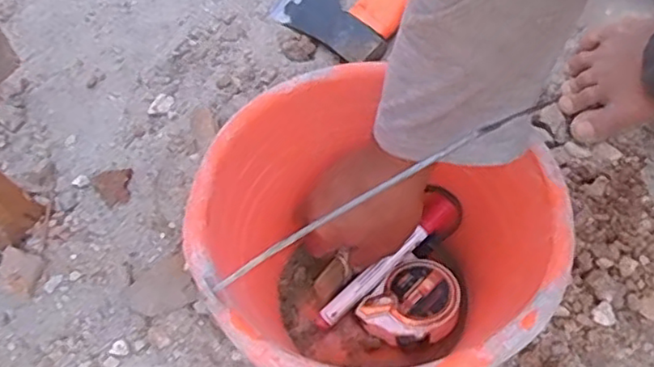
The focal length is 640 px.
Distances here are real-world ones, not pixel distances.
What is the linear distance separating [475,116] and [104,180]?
1.222ft

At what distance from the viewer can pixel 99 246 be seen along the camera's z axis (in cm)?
58.6

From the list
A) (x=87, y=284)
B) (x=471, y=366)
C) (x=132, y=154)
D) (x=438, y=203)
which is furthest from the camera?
(x=132, y=154)

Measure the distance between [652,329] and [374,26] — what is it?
368mm

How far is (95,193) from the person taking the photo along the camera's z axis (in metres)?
0.605

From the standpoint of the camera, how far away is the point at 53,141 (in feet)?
2.077

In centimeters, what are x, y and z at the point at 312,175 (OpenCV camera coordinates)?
(-1.1, -0.6, 51.7)

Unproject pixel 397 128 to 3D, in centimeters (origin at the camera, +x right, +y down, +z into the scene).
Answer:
(4.5, -3.5, 40.6)

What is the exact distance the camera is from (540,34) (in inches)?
13.06

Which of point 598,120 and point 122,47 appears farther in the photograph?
point 122,47

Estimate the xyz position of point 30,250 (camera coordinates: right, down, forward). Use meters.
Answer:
(-0.264, 0.060, 0.569)

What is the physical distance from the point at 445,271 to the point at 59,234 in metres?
0.349

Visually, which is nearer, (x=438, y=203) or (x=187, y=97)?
(x=438, y=203)

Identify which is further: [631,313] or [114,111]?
[114,111]

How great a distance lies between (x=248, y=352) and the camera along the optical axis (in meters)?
0.369

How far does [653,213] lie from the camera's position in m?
0.567

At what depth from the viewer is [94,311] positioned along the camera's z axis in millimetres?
561

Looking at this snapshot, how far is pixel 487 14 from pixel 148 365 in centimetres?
38.7

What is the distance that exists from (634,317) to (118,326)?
0.432 metres

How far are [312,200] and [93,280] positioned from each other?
0.230 m

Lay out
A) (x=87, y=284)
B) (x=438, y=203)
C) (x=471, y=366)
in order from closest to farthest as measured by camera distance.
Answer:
(x=471, y=366) → (x=438, y=203) → (x=87, y=284)

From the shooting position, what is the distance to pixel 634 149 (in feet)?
1.930

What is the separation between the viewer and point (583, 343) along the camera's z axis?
517 millimetres
